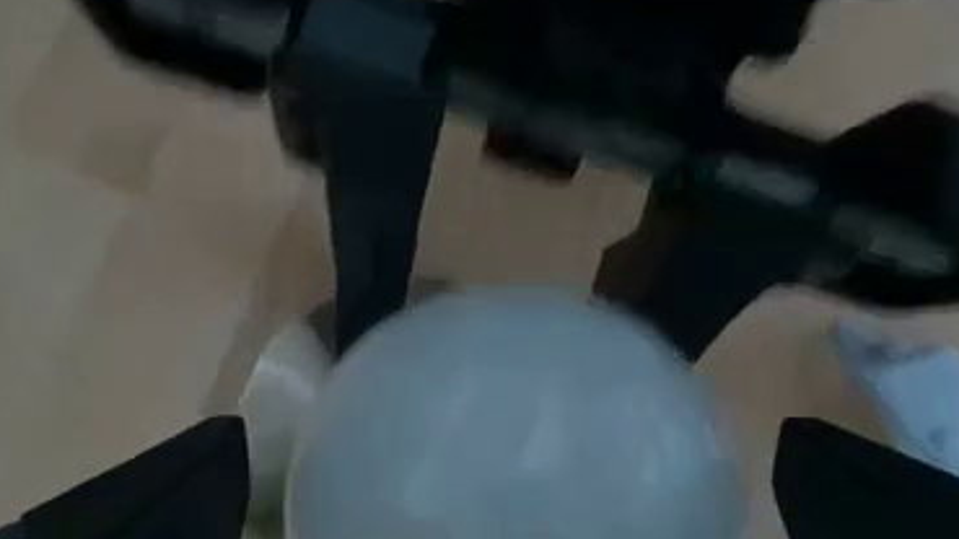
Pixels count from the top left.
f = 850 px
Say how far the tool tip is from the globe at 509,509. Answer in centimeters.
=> 1.1
